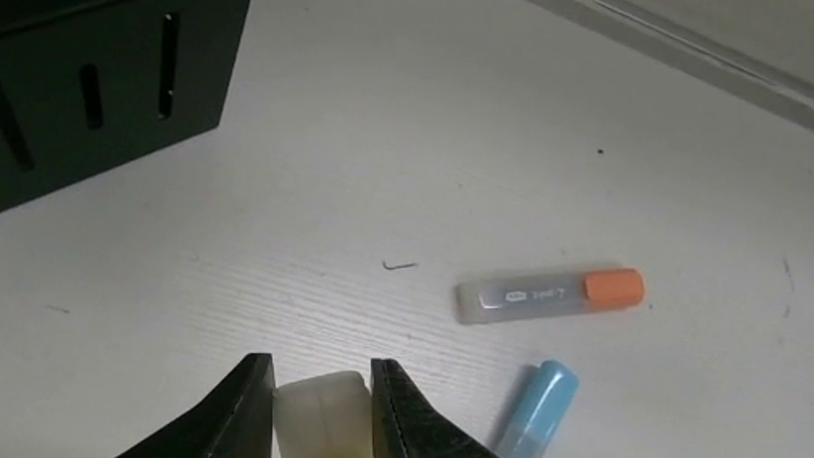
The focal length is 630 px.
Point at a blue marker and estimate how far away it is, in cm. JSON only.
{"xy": [545, 400], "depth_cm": 33.6}
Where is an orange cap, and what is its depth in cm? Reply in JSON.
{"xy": [610, 291], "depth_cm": 36.3}
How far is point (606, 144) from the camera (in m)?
0.405
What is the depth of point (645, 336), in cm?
38.5
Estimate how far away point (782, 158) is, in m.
0.454
